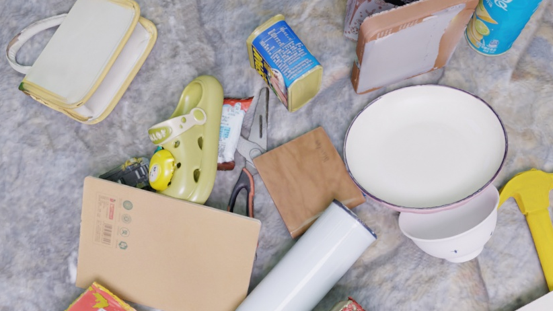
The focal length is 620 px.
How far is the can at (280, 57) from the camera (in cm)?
76.4
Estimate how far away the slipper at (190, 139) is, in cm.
74.1
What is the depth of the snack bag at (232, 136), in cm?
76.8
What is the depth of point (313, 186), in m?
0.743
